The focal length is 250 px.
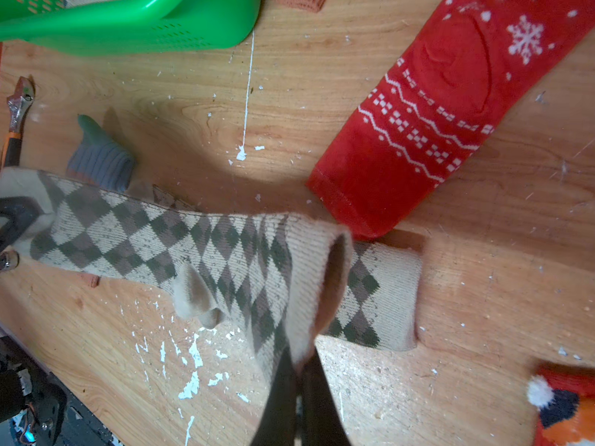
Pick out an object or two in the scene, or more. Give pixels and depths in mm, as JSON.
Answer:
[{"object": "red snowflake sock", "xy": [433, 115], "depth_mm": 170}]

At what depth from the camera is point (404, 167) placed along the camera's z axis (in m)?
0.176

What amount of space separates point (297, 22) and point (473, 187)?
7.71 inches

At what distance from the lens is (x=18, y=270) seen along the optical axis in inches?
16.61

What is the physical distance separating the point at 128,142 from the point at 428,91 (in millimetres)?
334

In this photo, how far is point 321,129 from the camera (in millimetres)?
211

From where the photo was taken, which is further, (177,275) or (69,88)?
(69,88)

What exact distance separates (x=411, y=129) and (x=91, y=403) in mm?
479

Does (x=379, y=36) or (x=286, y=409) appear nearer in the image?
(x=286, y=409)

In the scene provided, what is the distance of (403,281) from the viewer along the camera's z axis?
0.173 m

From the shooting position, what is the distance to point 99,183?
300mm

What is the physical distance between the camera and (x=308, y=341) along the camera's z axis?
8.3cm

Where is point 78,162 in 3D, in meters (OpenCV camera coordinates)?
(-0.269, -0.070, 0.309)

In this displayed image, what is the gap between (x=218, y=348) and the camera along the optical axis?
0.251 m

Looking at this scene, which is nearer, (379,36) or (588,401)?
(588,401)

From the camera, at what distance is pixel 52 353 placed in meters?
0.376

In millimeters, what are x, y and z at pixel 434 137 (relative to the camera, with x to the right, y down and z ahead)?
(94, -55, 169)

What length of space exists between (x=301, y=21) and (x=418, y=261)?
0.213 m
